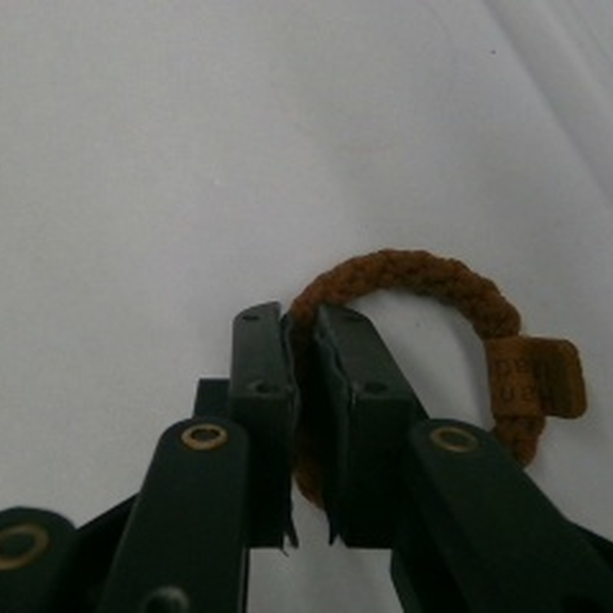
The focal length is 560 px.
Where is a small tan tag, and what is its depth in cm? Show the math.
Position in the image: (535, 366)
Opposite edges: (536, 338), (536, 415)
Span in pixels = 415 - 338 = 77 px
Real span: about 1.4 cm
Distance = focal length * real span / span in pixels = 560 * 1.4 / 77 = 10.2 cm
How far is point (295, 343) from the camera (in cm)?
9.5
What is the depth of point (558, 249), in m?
0.11
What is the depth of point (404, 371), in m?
0.11
